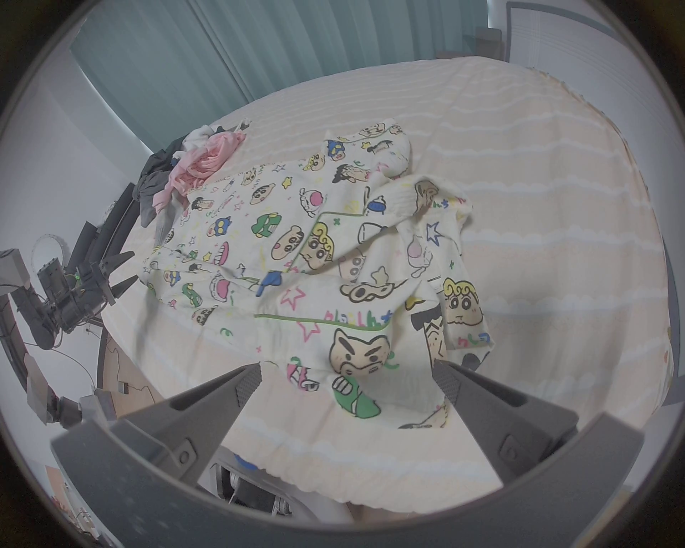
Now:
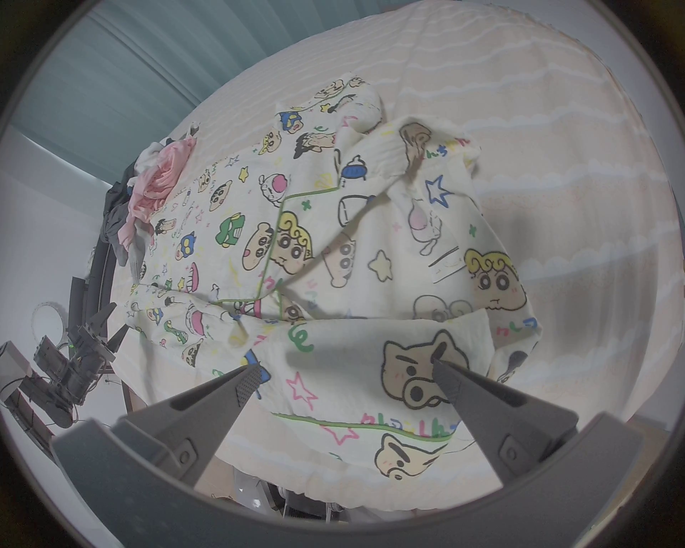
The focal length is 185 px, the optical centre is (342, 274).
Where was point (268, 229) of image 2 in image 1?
[299, 232]
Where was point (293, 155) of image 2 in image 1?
[332, 179]
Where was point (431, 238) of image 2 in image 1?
[421, 266]
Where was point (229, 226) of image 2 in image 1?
[266, 221]
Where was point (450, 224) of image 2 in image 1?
[437, 259]
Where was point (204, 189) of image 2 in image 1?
[248, 183]
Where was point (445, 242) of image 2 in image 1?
[432, 271]
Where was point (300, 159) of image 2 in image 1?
[337, 184]
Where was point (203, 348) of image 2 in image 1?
[218, 310]
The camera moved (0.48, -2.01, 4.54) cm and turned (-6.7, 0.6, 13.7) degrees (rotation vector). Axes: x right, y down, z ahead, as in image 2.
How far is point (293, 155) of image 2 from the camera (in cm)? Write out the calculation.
Match in image 1: (332, 179)
Lens distortion: too large to triangulate
Estimated depth ≈ 19.1 cm
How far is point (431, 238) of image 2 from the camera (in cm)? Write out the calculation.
Match in image 1: (421, 266)
Lens distortion: small
Corrected for the turn = (421, 266) rotated by (6.7, -0.6, -13.7) degrees = (413, 226)
Disparity in x = 413 - 431 = -18 px
Pixels from centre = 413 - 342 = 71 px
Depth = (focal length * move right - pixels from centre * move ahead) / disparity = (185 * 0.48 - 71 * 4.54) / (-18) = (88.8 - 322.34) / (-18) = -233.54 / (-18) = 13.0 cm
